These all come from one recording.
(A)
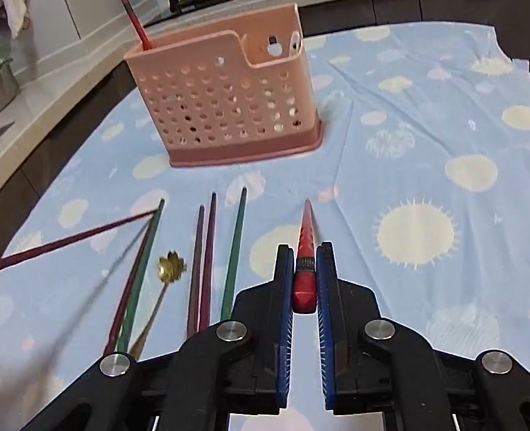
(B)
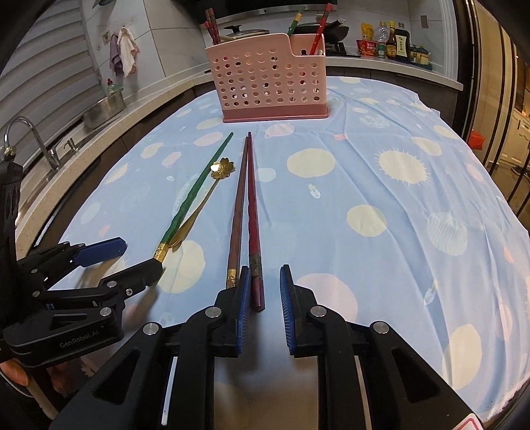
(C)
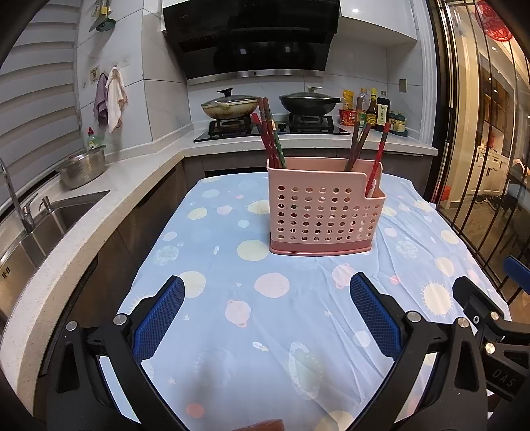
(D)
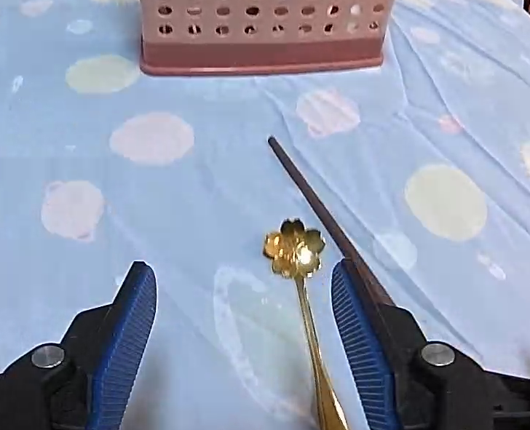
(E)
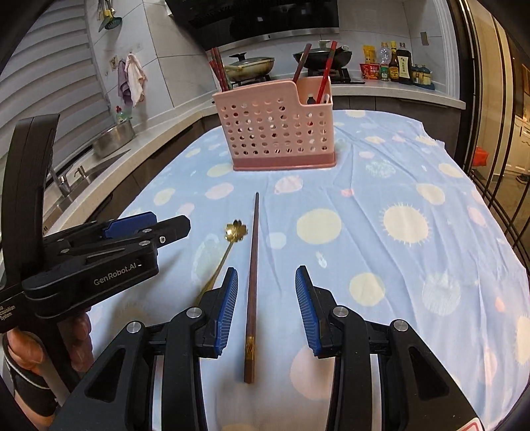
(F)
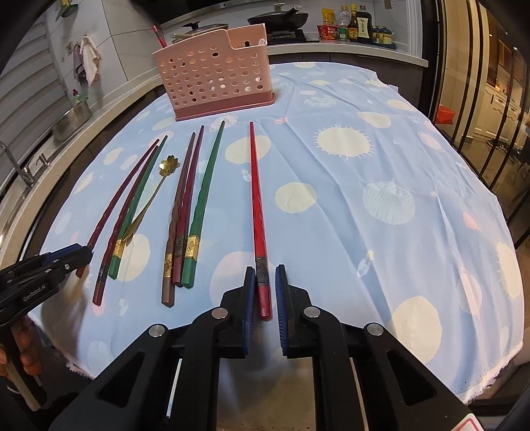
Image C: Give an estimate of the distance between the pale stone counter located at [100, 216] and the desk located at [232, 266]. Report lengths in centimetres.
Roughly 33.9 cm.
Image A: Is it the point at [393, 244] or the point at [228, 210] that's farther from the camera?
The point at [228, 210] is the more distant one.
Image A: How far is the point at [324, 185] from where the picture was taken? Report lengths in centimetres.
Somewhere near 34.6 cm.
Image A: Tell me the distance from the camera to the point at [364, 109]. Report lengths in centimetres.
Maybe 42.2 cm.
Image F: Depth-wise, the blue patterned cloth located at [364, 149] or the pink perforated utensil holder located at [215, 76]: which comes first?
The blue patterned cloth sits closer.
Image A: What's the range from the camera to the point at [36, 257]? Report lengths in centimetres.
39.6 cm, roughly.
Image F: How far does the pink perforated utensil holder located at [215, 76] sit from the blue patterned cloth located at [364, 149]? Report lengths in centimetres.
Somewhere around 24.5 cm.
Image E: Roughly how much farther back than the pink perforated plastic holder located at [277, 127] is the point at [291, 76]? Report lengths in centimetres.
80.7 cm farther.
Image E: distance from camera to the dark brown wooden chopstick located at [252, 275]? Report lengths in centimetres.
Its depth is about 19.5 cm.
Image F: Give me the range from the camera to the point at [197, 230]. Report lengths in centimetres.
It's roughly 15.4 cm from the lens.
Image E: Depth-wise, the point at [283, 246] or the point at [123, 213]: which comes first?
The nearer one is the point at [283, 246].
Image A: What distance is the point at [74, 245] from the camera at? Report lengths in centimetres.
The camera is 39.1 cm from the point at [74, 245].
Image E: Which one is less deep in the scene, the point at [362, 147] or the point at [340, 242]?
The closer one is the point at [340, 242].
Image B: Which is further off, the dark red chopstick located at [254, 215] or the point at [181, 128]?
Farther: the point at [181, 128]
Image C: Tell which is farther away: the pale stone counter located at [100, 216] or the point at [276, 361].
the pale stone counter located at [100, 216]
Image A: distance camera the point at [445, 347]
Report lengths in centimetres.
Close to 20.6 cm.
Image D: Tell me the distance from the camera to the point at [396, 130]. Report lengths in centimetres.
27.3 cm from the camera.
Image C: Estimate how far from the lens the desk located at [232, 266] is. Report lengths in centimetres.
Looks like 31.5 cm.
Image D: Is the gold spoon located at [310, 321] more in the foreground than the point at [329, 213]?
yep
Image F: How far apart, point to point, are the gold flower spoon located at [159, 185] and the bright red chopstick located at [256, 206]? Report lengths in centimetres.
~12.5 cm
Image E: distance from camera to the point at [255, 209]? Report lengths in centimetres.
The depth is 27.2 cm.
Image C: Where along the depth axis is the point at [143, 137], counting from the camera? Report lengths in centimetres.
Roughly 75.9 cm.
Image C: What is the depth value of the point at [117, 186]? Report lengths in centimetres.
Roughly 50.0 cm.
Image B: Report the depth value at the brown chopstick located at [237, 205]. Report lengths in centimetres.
Maybe 18.0 cm.
